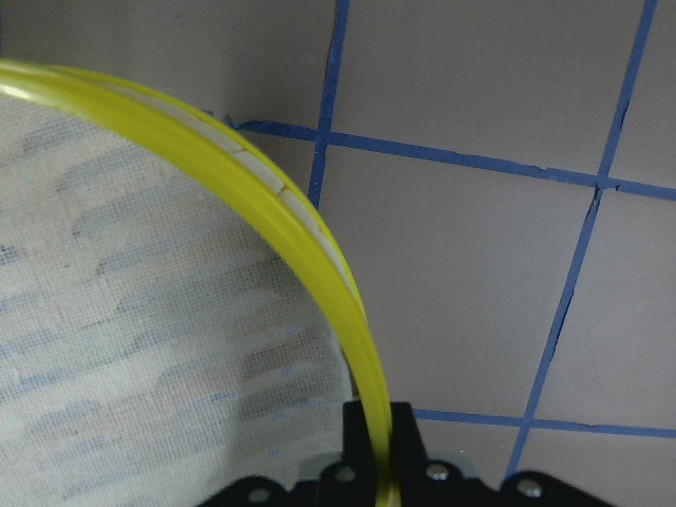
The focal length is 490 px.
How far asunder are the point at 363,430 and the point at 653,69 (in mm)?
400

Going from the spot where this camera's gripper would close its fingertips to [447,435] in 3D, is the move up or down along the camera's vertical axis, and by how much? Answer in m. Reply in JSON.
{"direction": "down", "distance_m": 0.120}

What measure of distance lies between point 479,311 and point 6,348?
1.186 ft

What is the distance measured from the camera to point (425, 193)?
1.314ft

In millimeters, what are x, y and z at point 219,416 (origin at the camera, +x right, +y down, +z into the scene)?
(-43, 57, 168)

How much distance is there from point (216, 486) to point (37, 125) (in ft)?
0.435

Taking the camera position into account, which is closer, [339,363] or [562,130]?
[339,363]

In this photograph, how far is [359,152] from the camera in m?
0.386

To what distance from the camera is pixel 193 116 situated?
128 millimetres

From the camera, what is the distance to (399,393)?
1.486ft

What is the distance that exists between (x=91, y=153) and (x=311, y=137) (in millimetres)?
247

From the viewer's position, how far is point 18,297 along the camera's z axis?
0.509 ft

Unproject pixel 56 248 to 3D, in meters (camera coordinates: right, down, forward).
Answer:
(-0.090, 0.000, 0.153)

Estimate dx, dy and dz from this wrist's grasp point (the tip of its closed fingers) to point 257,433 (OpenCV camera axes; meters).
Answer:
(-0.041, 0.004, 0.011)

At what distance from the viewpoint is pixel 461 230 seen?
41.3 cm

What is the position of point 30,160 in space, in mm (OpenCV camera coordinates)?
(-94, -27, 146)

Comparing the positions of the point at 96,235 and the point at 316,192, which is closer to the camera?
the point at 96,235

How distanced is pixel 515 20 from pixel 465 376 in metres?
0.305

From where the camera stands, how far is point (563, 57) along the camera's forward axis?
38.0 centimetres

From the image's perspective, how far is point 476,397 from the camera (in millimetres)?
462

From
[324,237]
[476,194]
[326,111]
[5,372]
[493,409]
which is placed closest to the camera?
[324,237]

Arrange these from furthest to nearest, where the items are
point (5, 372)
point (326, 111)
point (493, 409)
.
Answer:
point (493, 409), point (326, 111), point (5, 372)

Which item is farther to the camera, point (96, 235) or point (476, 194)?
point (476, 194)

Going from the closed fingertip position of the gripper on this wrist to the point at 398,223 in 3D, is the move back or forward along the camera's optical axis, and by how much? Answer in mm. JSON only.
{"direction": "forward", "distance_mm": 246}

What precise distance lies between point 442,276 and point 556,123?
0.155 meters

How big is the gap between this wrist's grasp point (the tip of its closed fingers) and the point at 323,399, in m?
0.021

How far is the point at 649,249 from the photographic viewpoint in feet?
1.424
